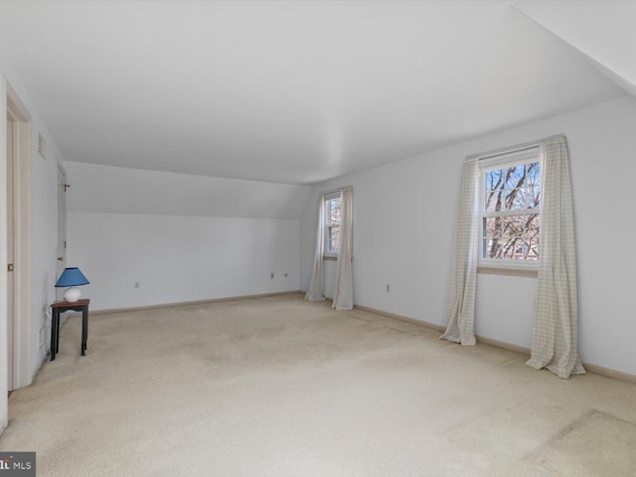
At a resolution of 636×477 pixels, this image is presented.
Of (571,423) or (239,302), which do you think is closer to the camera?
(571,423)

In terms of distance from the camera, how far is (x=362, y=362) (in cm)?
322

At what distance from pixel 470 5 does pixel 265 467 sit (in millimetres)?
2368

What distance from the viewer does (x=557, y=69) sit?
2.29 meters

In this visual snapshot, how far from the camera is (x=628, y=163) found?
2797mm

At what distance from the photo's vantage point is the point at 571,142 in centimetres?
312

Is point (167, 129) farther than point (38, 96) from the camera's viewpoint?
Yes

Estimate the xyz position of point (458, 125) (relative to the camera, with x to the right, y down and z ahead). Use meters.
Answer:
(1.34, -1.07, 3.39)

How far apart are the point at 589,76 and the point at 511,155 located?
122 cm

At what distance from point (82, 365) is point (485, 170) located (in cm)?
438

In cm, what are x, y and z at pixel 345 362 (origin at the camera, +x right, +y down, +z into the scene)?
(25, 112, 322)

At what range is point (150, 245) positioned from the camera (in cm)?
583

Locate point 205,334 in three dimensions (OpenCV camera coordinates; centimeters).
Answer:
(-133, 113, 419)

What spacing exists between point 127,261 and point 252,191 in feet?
7.50

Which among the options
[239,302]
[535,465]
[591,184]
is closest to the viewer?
[535,465]

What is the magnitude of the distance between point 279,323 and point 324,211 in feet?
7.99

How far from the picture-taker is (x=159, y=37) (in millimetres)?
1884

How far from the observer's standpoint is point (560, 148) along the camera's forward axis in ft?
10.3

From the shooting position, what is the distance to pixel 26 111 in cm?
256

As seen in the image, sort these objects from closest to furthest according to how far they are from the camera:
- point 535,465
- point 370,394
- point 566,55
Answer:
point 535,465 < point 566,55 < point 370,394

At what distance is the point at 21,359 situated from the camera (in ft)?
8.55

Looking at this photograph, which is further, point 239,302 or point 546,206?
point 239,302

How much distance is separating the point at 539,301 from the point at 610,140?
144cm
